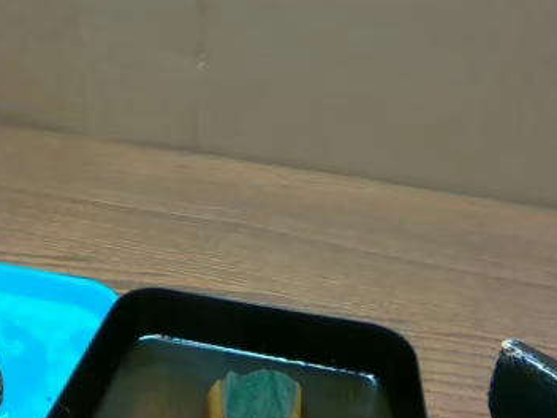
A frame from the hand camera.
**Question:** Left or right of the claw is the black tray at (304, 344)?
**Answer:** right

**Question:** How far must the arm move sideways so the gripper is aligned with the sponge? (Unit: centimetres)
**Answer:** right: 0.6 centimetres

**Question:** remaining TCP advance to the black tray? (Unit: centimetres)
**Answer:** 18.7 centimetres

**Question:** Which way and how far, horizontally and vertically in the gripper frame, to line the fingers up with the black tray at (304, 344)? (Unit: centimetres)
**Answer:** right: 3.9 centimetres, down: 16.5 centimetres

